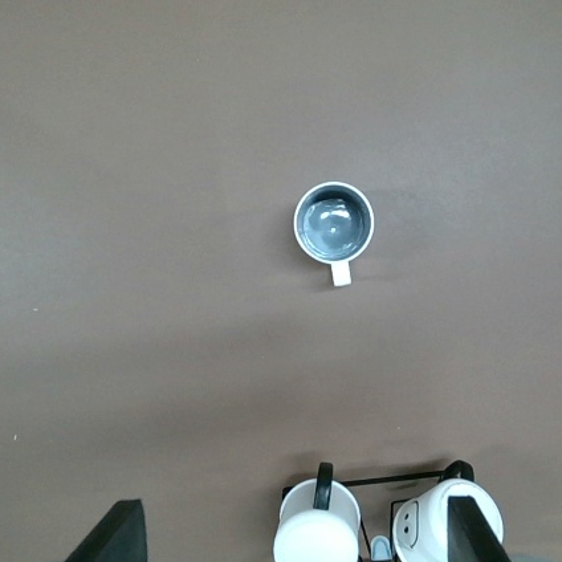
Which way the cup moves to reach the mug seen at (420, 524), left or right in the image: right.
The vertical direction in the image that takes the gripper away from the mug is up.
